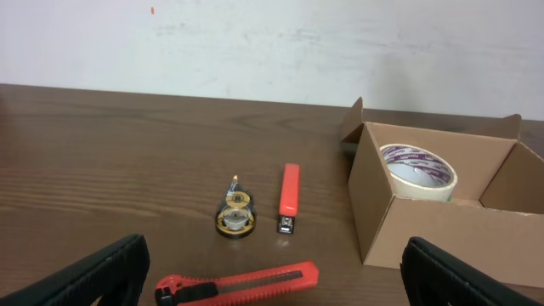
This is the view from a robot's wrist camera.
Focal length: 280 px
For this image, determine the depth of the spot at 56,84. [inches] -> 23.0 inches
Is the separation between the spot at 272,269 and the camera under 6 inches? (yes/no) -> no
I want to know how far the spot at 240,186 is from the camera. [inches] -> 14.1 inches
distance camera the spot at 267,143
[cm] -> 46.9 centimetres
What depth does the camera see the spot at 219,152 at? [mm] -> 435 millimetres
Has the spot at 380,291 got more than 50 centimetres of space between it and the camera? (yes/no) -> no
